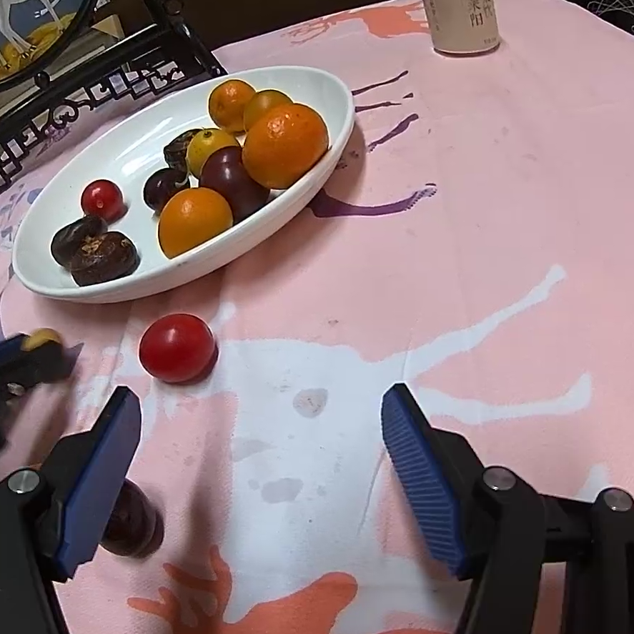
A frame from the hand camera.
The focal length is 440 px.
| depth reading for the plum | 131 millimeters |
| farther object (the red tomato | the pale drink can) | the pale drink can |
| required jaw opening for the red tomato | 34 millimeters |
